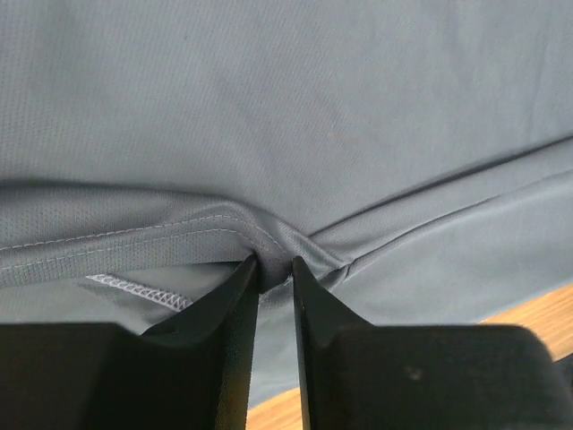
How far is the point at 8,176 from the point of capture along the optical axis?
0.121 meters

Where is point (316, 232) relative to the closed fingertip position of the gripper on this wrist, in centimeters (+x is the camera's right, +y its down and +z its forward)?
(2.0, -1.2, 2.1)

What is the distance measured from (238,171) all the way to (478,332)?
0.397 feet

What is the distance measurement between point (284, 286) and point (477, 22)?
140 millimetres

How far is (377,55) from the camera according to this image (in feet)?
0.444

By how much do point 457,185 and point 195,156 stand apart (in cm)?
13.0

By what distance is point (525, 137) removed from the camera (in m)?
0.177

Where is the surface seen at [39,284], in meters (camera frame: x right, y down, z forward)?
(-0.100, 0.026, 0.140)

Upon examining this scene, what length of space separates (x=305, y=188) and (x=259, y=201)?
0.021m

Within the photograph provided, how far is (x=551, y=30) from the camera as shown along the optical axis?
15.1 centimetres

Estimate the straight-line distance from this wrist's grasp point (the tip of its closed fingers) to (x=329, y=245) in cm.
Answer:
3.7

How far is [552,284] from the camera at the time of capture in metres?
0.241

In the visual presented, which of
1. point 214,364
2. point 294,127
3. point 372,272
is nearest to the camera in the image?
point 214,364

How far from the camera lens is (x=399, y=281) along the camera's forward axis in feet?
0.673

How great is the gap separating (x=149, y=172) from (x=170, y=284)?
5.1cm

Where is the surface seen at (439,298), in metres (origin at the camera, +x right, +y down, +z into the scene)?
(0.097, 0.051, 0.225)

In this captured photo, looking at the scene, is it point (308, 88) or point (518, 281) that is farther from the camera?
point (518, 281)

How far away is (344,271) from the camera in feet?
0.591

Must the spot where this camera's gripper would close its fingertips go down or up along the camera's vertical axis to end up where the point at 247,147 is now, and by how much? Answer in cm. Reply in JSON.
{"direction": "up", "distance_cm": 4.7}

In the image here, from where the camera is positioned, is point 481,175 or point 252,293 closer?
point 252,293

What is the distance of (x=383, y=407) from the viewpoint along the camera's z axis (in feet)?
0.096

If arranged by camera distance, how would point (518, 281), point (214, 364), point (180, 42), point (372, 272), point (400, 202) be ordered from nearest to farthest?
point (214, 364)
point (180, 42)
point (400, 202)
point (372, 272)
point (518, 281)

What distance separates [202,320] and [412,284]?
161 millimetres

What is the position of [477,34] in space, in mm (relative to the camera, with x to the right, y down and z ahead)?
(78, -76, 143)

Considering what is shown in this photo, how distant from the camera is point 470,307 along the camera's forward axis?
0.240m

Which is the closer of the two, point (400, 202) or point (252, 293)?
point (252, 293)

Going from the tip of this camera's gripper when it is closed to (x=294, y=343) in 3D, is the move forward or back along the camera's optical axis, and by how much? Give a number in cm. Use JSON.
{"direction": "forward", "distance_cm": 5.2}
